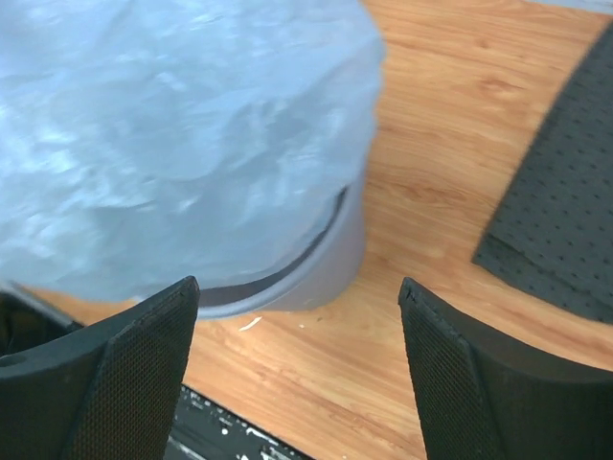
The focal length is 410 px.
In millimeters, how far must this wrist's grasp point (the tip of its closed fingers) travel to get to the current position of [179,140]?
91

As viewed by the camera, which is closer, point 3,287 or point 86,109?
point 86,109

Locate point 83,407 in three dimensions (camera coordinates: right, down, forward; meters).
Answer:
(-0.040, 0.032, 0.075)

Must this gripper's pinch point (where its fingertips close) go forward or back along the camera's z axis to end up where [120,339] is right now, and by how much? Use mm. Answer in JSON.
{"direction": "back", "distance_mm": 61}

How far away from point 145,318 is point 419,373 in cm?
7.6

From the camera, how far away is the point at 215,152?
0.623 feet

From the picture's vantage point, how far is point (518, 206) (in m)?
0.495

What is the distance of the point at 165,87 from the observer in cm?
19.1

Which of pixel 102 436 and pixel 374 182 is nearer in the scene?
pixel 102 436

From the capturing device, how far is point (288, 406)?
526mm

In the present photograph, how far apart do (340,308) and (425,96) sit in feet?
1.075

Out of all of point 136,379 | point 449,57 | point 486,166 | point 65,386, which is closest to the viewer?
point 65,386

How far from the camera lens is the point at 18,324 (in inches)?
23.02

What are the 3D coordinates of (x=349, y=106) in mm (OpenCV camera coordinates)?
(21, -61, 204)

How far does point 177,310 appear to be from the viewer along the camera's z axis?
12.4 centimetres

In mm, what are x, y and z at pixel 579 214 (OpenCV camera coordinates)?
(325, -19, 478)

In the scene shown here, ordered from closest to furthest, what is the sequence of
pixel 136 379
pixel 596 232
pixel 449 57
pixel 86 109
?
pixel 136 379, pixel 86 109, pixel 596 232, pixel 449 57

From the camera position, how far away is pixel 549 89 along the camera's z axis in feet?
1.812

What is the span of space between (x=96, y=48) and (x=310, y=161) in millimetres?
113

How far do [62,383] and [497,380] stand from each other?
7.2 centimetres

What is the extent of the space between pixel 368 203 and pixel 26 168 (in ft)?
1.447

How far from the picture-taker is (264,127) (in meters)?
0.192

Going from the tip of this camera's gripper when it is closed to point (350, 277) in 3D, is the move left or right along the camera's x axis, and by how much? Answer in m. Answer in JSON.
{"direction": "right", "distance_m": 0.058}

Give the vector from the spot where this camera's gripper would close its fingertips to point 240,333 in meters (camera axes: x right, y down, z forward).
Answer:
(-0.086, 0.122, 0.417)

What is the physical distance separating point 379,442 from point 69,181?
45.4 centimetres

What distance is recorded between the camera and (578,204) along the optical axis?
1.578ft

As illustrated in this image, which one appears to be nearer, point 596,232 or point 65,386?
point 65,386
